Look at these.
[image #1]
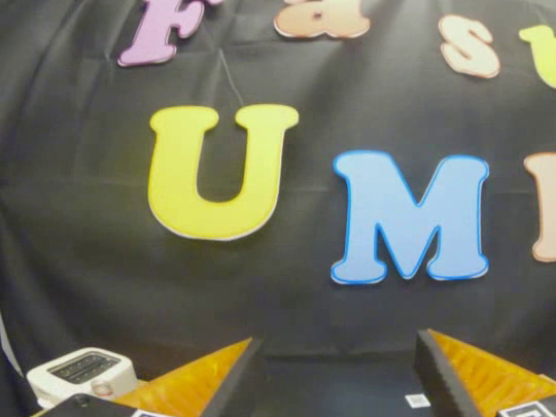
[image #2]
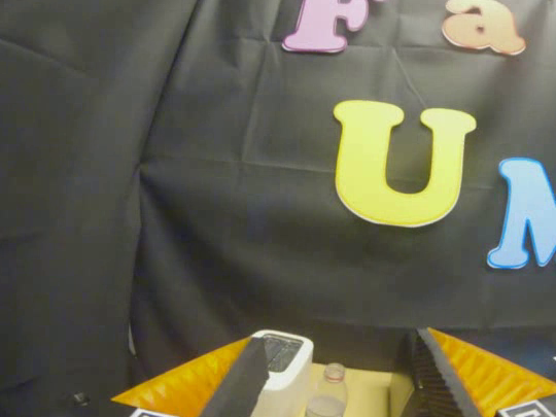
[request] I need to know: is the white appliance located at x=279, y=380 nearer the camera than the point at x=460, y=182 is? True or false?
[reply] True
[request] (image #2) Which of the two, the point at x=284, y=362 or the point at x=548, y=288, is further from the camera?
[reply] The point at x=548, y=288
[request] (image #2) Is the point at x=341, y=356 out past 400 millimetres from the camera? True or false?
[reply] True
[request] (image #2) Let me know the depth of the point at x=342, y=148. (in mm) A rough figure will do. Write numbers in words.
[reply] Seven hundred sixty-two millimetres
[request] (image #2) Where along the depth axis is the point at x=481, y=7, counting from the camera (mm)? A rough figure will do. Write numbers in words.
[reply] Seven hundred two millimetres
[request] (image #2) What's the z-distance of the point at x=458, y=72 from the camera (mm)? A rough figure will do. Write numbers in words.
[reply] Seven hundred eighteen millimetres
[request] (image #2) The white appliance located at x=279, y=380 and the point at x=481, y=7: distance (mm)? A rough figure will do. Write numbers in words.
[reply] One thousand two hundred thirty millimetres
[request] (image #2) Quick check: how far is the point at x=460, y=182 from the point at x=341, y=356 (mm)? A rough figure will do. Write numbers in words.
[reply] Five hundred eighty-three millimetres
